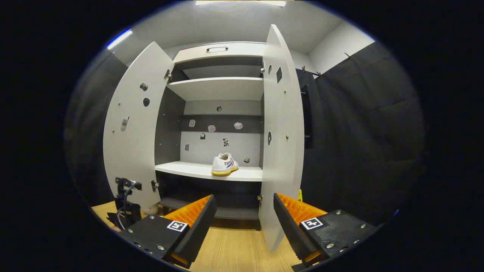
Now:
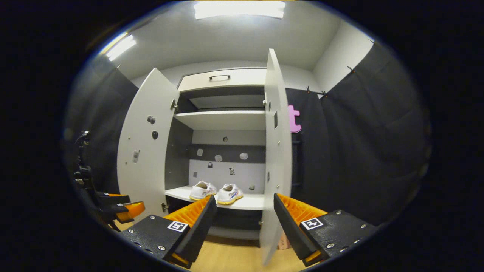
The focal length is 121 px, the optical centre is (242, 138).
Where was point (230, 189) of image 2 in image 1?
[225, 158]
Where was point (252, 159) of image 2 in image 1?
[247, 129]
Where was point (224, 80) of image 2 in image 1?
[221, 51]
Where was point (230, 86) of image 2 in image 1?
[227, 56]
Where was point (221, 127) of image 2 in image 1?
[215, 97]
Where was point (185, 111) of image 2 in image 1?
[179, 80]
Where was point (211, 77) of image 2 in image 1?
[208, 48]
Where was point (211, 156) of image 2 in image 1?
[204, 126]
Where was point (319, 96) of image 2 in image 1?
[314, 76]
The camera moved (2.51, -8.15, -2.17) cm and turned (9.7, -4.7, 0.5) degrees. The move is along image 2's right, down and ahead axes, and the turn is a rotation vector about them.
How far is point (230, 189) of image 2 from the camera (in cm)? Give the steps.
In image 1: (225, 158)
Lens distortion: too large to triangulate
Estimated depth ≈ 51.2 cm
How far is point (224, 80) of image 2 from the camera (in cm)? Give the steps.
In image 1: (221, 51)
Lens distortion: too large to triangulate
Estimated depth ≈ 57.7 cm
